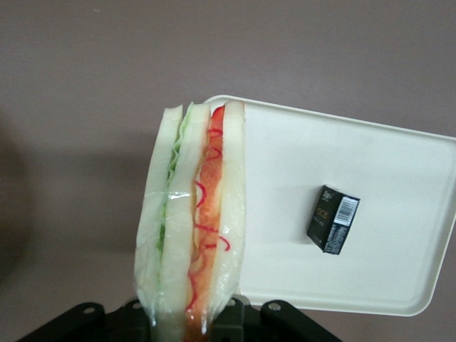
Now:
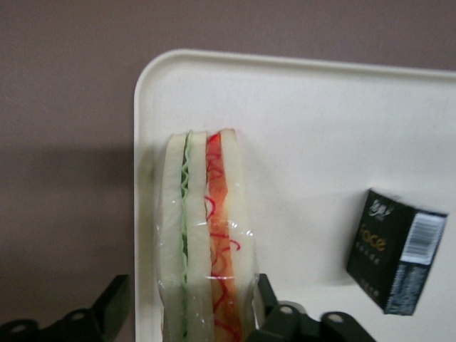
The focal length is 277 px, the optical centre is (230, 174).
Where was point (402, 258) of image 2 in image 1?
[334, 221]
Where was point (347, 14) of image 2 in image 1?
[318, 83]
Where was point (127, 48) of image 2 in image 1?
[191, 89]
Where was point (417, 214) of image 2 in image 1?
[344, 197]
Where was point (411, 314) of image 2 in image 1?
[338, 254]
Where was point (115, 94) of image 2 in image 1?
hidden
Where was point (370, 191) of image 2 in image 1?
[324, 186]
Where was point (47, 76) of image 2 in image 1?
[143, 100]
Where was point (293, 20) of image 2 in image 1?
[288, 83]
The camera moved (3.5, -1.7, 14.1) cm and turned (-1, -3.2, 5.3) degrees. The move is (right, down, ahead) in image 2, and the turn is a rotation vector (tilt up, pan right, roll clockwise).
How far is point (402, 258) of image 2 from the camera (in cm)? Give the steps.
Match in image 1: (334, 221)
Lens distortion: small
Corrected for the turn = (334, 221) rotated by (1, 3.2, -5.3) degrees = (356, 206)
Shift in y = 206 − 258 = -52 px
Pixels from centre = 206 − 174 = 32 px
Depth = (focal length × move down − pixels from centre × move ahead) / shift = (277 × (-1.7) − 32 × 14.1) / (-52) = (-470.9 − 451.2) / (-52) = -922.1 / (-52) = 17.7 cm
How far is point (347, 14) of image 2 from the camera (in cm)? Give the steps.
Match in image 1: (318, 83)
Lens distortion: small
Corrected for the turn = (318, 83) rotated by (1, 3.2, -5.3) degrees = (327, 67)
Shift in y = 67 − 14 = 53 px
Pixels from centre = 67 − 174 = -107 px
Depth = (focal length × move down − pixels from centre × move ahead) / shift = (277 × (-1.7) − (-107) × 14.1) / 53 = (-470.9 − (-1508.7)) / 53 = 1037.8 / 53 = 19.6 cm
